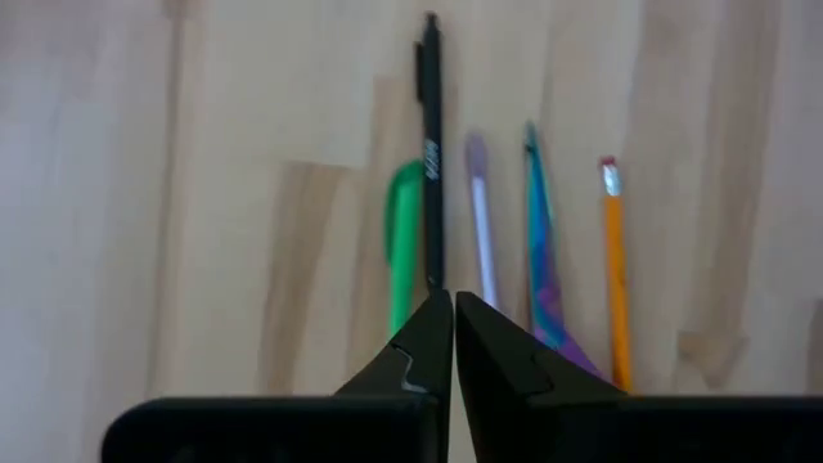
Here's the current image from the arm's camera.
Operator: my fingertips and the dark pen at [430, 82], less than 35 cm apart?
Robot: Yes
Operator: how far is the hand from the yellow pencil at the finger tips
Tell me briefly.
Robot: Around 15 cm to the yellow pencil.
Operator: What's the remaining forward stroke to the green pen at [401, 217]? Tell me briefly.
Robot: Roughly 11 cm ahead of the tips.
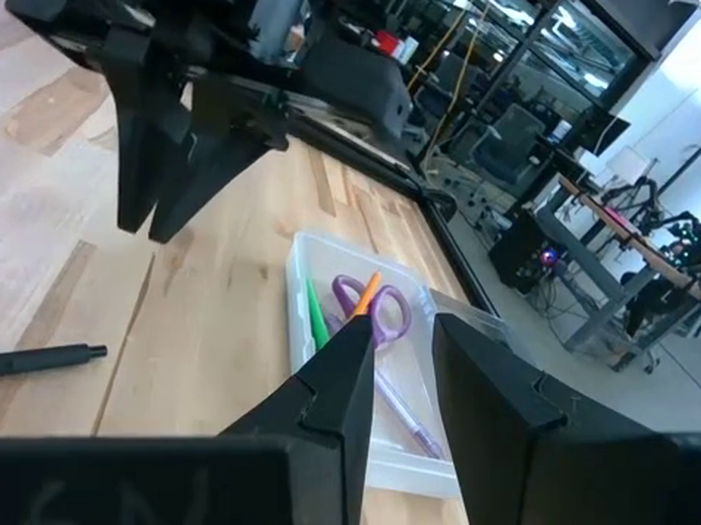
Operator: my fingertips and the orange pencil, less than 71 cm apart?
Robot: Yes
